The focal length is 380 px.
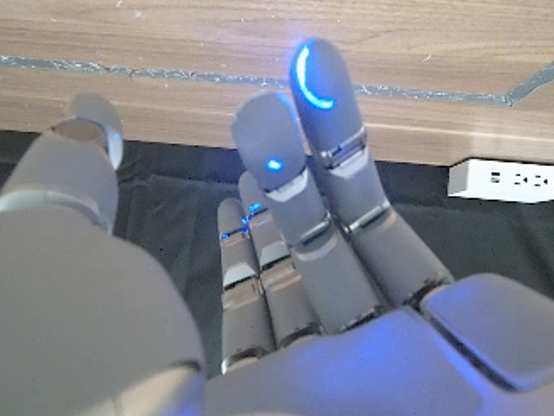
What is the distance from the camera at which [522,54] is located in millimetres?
274

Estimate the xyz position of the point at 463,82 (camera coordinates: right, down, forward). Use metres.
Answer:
(0.157, -0.095, 0.322)

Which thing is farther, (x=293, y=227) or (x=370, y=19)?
(x=370, y=19)

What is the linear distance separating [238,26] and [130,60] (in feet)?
0.402

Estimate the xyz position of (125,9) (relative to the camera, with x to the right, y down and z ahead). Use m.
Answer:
(-0.101, -0.121, 0.273)

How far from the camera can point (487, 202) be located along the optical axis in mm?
599

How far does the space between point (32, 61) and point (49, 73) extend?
0.81 inches

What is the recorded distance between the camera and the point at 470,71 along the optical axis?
304mm

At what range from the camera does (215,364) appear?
575 millimetres

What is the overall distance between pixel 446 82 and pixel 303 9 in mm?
148

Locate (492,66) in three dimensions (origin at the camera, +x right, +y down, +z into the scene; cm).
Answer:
(16.4, -9.7, 29.3)

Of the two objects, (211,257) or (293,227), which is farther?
(211,257)

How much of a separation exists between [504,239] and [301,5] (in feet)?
1.687

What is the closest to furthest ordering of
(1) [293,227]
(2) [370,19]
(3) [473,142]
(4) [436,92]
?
1. (1) [293,227]
2. (2) [370,19]
3. (4) [436,92]
4. (3) [473,142]

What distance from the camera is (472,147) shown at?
19.57 inches

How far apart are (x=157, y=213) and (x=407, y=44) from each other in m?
0.457

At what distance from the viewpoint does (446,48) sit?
0.276 metres

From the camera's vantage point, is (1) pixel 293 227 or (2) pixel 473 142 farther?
(2) pixel 473 142

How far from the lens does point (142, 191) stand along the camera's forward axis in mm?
622

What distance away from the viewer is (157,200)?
620mm

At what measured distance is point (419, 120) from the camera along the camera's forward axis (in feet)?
1.370

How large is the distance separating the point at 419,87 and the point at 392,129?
11.5cm

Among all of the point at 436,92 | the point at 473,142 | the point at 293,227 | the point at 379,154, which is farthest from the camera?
the point at 379,154
